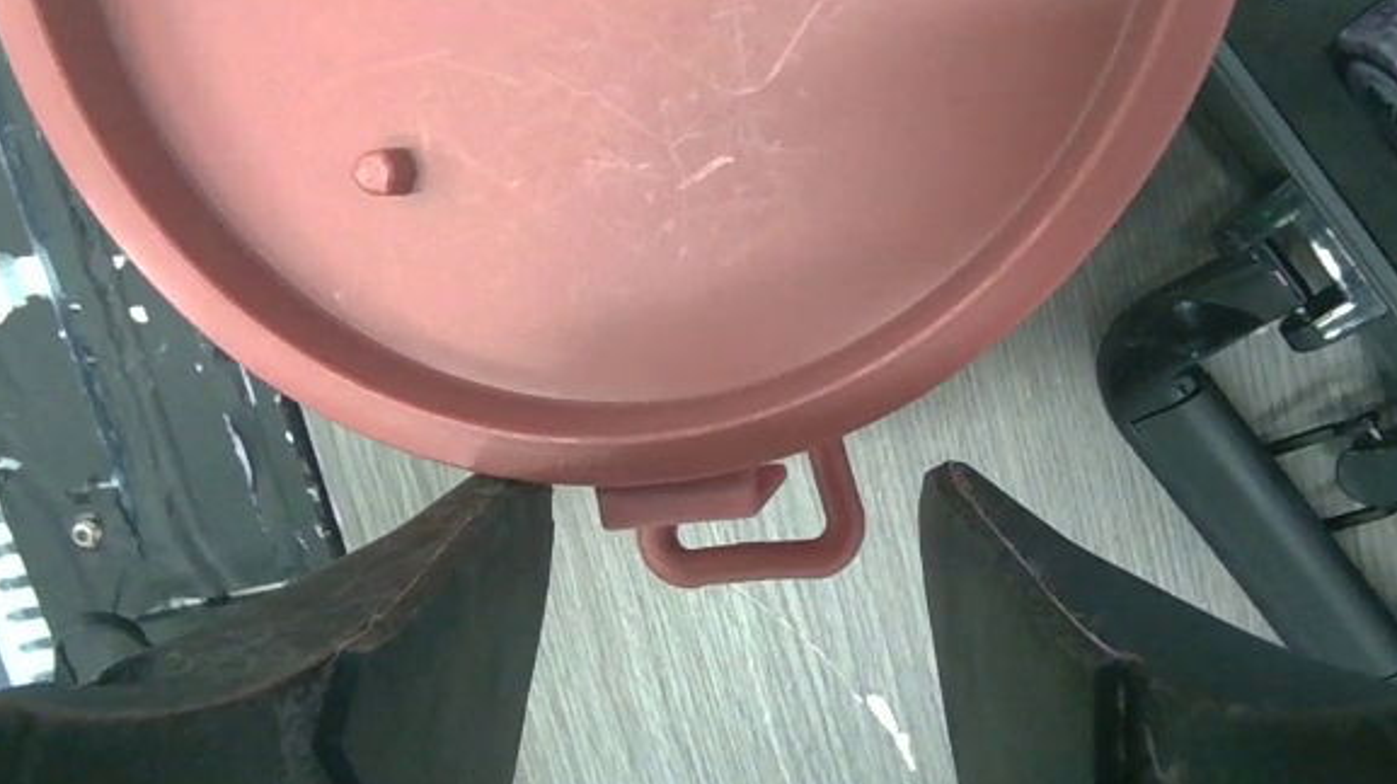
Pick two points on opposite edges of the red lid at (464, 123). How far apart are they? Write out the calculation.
Real size ≈ 13.2 cm
Opposite edges: (42, 123), (1177, 123)
Size in the image = 1177 − 42 = 1135 px
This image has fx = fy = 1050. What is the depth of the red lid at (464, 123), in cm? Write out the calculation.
Distance from the camera = focal length × real size / size in the image = 1050 × 13.2 / 1135 = 12.2 cm
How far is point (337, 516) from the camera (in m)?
0.320
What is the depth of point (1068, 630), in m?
0.084
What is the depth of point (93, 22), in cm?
12.7
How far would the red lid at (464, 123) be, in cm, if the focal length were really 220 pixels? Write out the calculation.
Distance from the camera = focal length × real size / size in the image = 220 × 13.2 / 1135 = 2.6 cm
